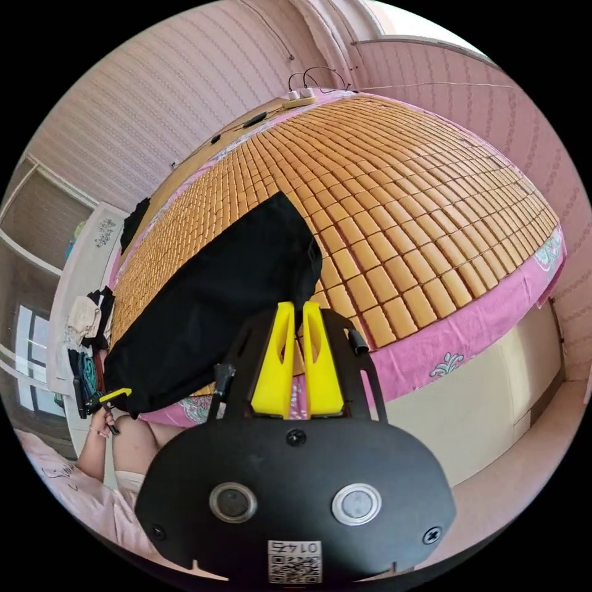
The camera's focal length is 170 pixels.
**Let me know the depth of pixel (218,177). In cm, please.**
47.8 cm

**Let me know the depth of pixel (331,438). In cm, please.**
4.3 cm

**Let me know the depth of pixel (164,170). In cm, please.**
112.1 cm

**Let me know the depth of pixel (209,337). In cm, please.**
24.5 cm

